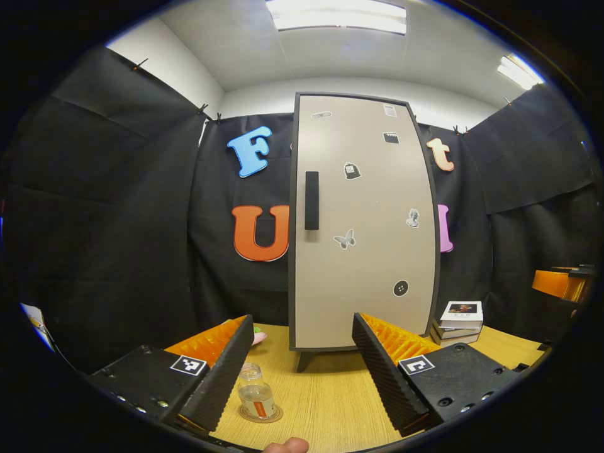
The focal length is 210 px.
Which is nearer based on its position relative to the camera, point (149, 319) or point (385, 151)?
point (385, 151)

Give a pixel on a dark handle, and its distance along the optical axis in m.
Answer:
[311,200], 0.447 m

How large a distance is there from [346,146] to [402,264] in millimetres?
361

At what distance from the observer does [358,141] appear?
473mm

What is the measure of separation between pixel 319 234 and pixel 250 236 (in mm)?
543

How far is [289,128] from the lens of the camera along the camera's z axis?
3.451 feet

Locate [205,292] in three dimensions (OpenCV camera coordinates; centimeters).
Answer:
(-48.7, 37.3, 88.2)

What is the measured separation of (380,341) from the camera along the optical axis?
0.093 m

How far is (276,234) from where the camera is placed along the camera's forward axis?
2.958 feet

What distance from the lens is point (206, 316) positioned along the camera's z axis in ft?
2.837

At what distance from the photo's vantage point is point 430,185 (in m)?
0.441

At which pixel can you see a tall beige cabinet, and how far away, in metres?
[363, 221], 0.441 metres

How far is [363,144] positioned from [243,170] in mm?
706

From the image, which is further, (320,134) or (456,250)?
(456,250)

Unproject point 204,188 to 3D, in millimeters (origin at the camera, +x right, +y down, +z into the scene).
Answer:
(-507, -223, 940)

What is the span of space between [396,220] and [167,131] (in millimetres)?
1057

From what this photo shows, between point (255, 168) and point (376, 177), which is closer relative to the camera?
point (376, 177)

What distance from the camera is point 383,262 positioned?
1.395 ft

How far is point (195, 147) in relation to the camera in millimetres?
918

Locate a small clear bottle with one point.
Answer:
[256, 393]
